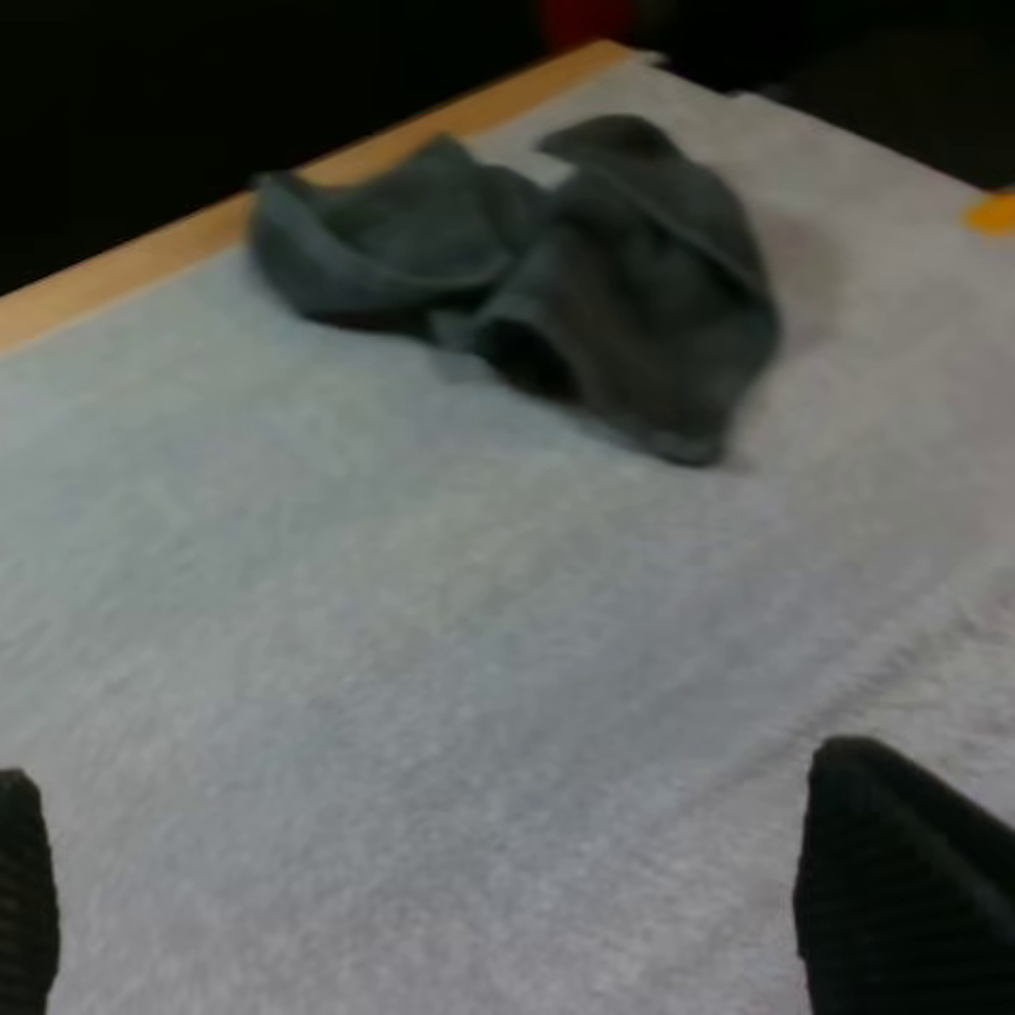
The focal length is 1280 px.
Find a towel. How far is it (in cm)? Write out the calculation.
Pixel: (550, 265)
Endpoints: (370, 177), (779, 338)
Size in the image = sqrt((779 - 370)^2 + (338 - 177)^2) = 440 px
True size ≈ 22.2 cm
Distance from the camera = focal length * true size / size in the image = 1280 * 22.2 / 440 = 64.6 cm
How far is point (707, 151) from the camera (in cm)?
76.4
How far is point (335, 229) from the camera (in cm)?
67.3
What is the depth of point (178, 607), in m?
0.549
